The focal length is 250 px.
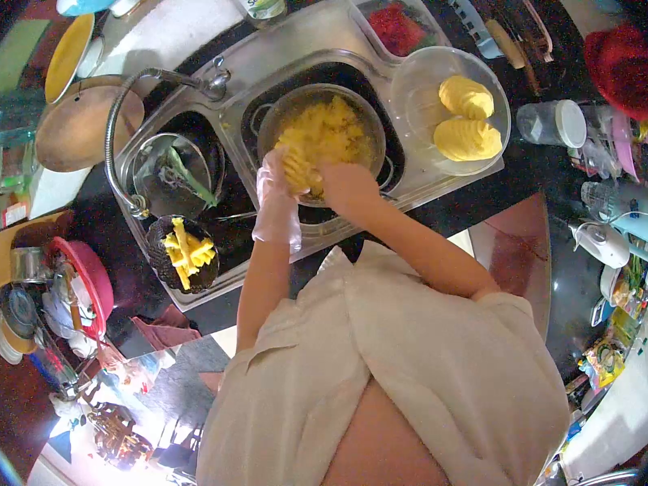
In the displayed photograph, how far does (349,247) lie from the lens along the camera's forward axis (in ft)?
1.613

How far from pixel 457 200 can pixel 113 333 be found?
3.953 ft

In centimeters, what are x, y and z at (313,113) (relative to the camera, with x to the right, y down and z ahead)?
(-2.4, -28.6, 49.8)

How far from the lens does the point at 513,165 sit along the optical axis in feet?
1.337

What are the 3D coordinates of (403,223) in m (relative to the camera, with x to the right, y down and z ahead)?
(0.117, -0.028, 0.351)

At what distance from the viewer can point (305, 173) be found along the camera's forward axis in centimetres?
42.2

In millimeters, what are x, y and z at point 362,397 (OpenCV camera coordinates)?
(34, 136, 187)

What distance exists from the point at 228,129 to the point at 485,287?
54.6 centimetres

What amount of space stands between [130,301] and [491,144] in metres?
0.980

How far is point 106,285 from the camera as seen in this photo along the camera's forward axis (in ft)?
1.997

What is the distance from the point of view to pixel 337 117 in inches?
19.93

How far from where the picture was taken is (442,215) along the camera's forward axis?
465 millimetres

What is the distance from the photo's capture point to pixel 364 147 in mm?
537

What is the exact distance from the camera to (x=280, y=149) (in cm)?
40.2

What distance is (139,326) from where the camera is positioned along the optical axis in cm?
64.2
